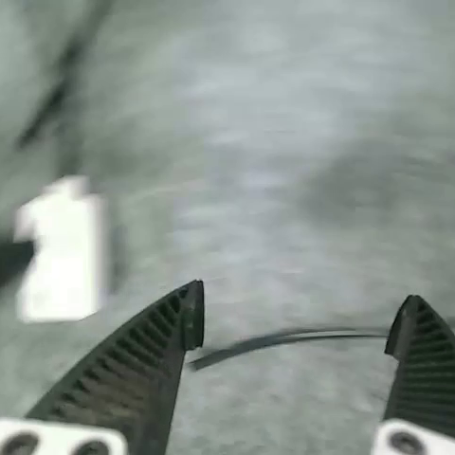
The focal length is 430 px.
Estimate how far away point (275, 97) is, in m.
0.19
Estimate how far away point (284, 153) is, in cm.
19.0
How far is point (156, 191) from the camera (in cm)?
19.4
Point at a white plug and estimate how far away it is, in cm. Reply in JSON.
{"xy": [64, 284], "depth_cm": 20.0}
